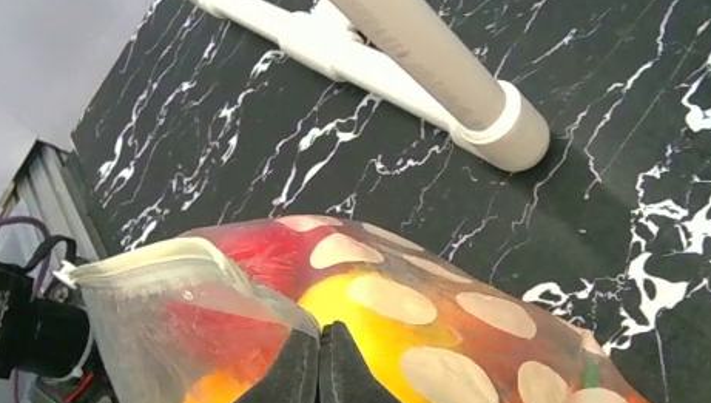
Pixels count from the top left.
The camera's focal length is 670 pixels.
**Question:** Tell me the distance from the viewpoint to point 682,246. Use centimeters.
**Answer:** The camera is 29 cm from point 682,246.

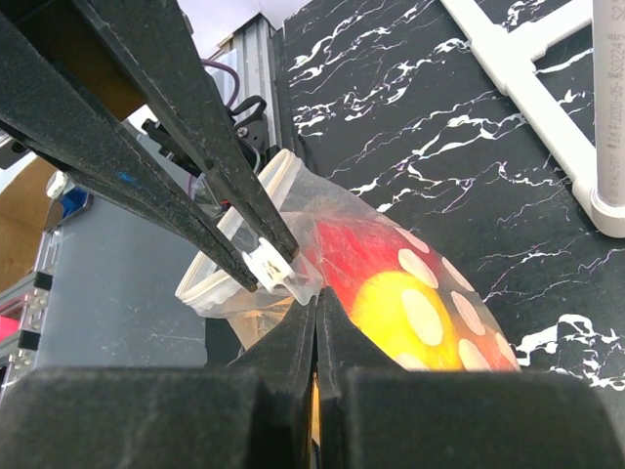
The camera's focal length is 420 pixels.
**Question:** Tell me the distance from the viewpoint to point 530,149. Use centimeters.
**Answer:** The camera is 36 cm from point 530,149.

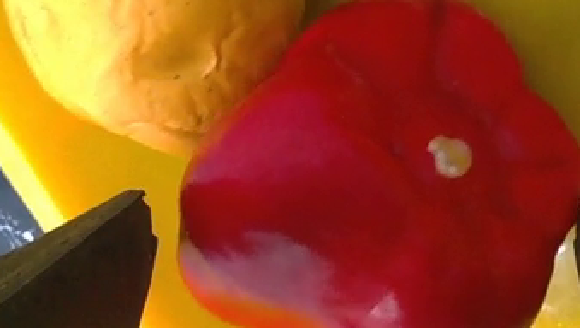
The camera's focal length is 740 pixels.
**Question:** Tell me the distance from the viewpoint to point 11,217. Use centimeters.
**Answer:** The camera is 34 cm from point 11,217.

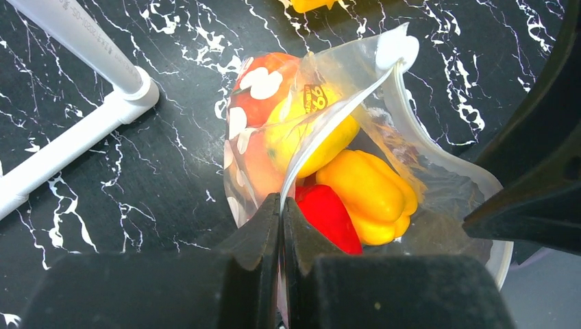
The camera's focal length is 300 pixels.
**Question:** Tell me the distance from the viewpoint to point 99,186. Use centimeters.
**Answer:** The camera is 31 cm from point 99,186.

